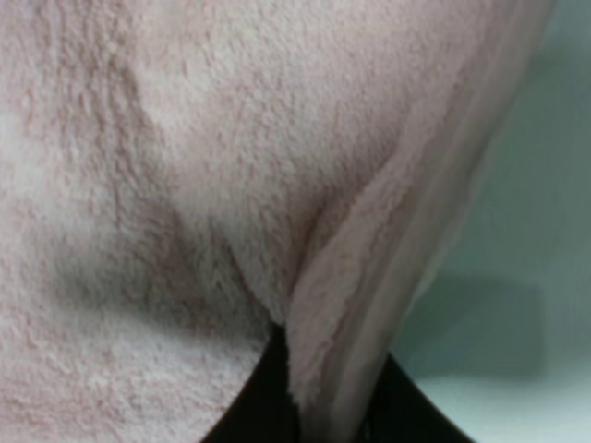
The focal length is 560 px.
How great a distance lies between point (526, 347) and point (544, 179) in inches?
1.31

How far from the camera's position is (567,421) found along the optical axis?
0.114m

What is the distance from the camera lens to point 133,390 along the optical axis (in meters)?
0.116

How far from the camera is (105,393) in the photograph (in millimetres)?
116

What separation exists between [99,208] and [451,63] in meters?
0.068

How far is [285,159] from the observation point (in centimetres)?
10.3

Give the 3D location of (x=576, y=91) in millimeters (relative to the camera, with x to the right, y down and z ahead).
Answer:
(49, -22, 99)

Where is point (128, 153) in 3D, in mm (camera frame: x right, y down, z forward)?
(-30, -12, 103)

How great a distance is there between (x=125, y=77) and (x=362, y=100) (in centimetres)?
4.2

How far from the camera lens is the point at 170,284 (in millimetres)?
110

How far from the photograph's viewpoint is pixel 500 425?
11.5 cm

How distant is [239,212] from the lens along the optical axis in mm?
105

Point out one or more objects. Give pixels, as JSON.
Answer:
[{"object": "towel", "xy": [434, 194]}]

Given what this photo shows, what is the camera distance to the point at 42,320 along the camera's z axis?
0.366ft
